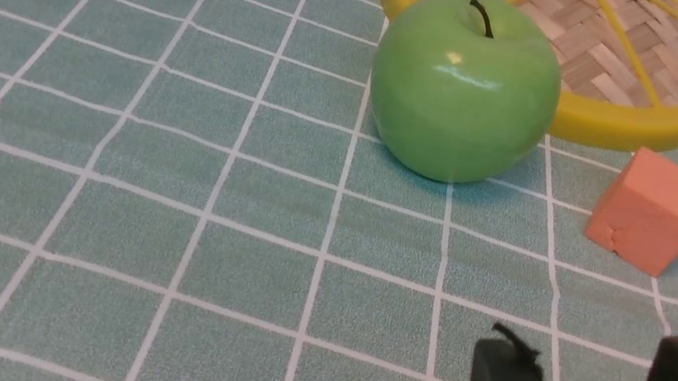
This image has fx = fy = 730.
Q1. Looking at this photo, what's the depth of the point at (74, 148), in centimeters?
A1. about 28 cm

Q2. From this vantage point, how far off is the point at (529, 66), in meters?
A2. about 0.29 m

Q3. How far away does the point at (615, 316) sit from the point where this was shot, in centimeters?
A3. about 31 cm

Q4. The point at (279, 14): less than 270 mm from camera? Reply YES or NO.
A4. NO

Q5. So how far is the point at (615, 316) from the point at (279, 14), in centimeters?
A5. about 22 cm

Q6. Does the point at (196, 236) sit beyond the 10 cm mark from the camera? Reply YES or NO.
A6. YES

